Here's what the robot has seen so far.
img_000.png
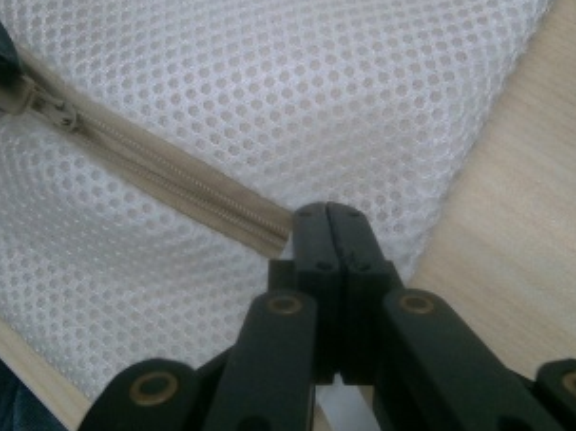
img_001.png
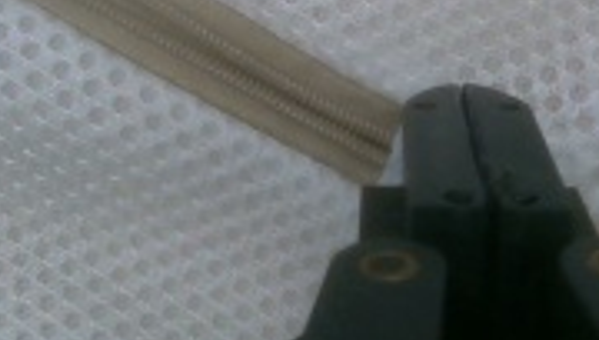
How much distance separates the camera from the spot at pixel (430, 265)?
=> The spot at pixel (430, 265) lies at roughly 6.4 cm from the camera.
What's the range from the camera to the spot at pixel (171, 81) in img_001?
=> The camera is separated from the spot at pixel (171, 81) in img_001 by 11.8 cm.
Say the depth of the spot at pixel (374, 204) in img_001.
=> The camera sees the spot at pixel (374, 204) in img_001 at a depth of 8.0 cm.
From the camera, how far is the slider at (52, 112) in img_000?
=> The slider at (52, 112) in img_000 appears at a camera distance of 12.6 cm.
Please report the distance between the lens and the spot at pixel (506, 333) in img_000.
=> The z-distance from the camera to the spot at pixel (506, 333) in img_000 is 10.4 cm.
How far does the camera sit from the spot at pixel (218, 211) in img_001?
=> From the lens, the spot at pixel (218, 211) in img_001 is about 11.8 cm away.
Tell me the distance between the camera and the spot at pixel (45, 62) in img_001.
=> The camera sees the spot at pixel (45, 62) in img_001 at a depth of 12.1 cm.
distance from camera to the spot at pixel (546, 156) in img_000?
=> The distance from the camera to the spot at pixel (546, 156) in img_000 is 10.6 cm.
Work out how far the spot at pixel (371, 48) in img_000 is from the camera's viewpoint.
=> The camera's distance to the spot at pixel (371, 48) in img_000 comes out to 11.2 cm.
